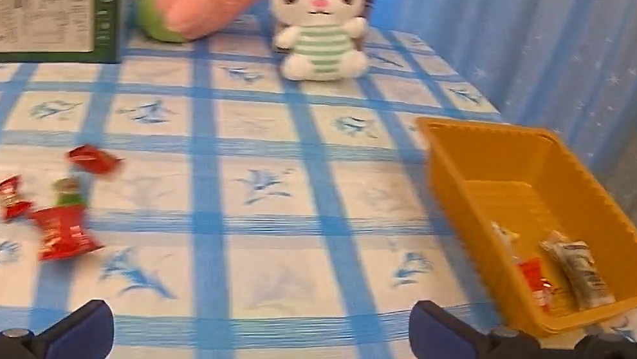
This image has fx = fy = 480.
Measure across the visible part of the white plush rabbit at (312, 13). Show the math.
Physical span ≈ 11.7 cm
Endpoints: (275, 16), (362, 10)
Span in pixels = √((362 − 275)² + (16 − 10)²) = 87 px
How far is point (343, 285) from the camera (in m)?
0.385
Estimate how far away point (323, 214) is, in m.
0.448
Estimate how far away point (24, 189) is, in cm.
40.6
